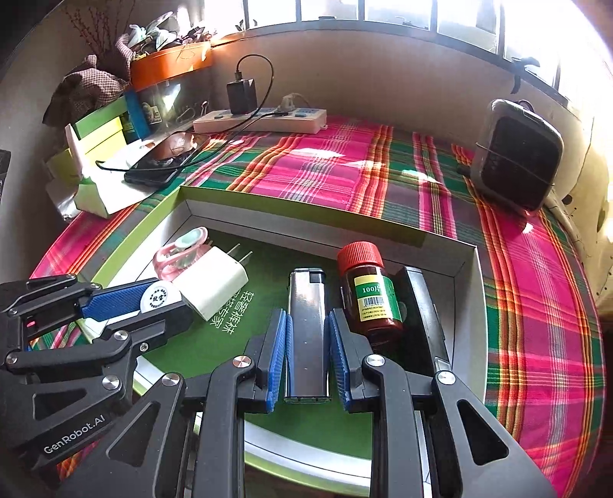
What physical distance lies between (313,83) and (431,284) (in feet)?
1.539

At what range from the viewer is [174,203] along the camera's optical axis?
0.595 ft

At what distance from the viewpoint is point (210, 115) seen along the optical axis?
0.389m

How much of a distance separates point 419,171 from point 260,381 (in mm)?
289

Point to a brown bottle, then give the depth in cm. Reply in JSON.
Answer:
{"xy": [370, 295], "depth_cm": 11.3}

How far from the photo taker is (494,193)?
21.4 cm

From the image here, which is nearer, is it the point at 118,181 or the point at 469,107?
the point at 118,181

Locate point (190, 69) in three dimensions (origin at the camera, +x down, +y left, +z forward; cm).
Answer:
(-44.1, 26.9, 37.3)

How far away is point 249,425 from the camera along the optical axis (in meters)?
0.097

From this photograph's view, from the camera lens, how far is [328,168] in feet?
0.837

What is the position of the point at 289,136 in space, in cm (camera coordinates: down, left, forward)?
(-18.1, 2.4, 32.3)

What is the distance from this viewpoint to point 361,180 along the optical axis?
0.782 ft

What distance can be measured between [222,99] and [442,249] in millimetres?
640

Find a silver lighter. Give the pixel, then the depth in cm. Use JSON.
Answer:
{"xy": [307, 330], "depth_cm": 11.4}

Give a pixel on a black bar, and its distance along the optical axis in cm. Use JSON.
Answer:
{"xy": [422, 310], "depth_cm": 10.7}

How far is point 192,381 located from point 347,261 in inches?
3.91

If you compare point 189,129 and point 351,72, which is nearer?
point 351,72

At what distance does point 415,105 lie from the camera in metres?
0.348

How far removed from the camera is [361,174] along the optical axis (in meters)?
0.247

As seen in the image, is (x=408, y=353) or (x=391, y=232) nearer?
(x=408, y=353)
